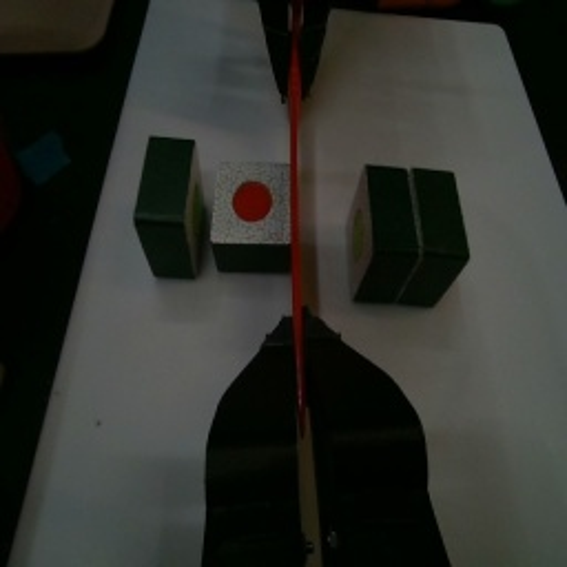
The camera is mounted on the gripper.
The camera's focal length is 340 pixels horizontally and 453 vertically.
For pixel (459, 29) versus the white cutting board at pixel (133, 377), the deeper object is pixel (459, 29).
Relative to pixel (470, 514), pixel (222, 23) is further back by 9.1 centimeters.
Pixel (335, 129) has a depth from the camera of 18.9 centimeters.
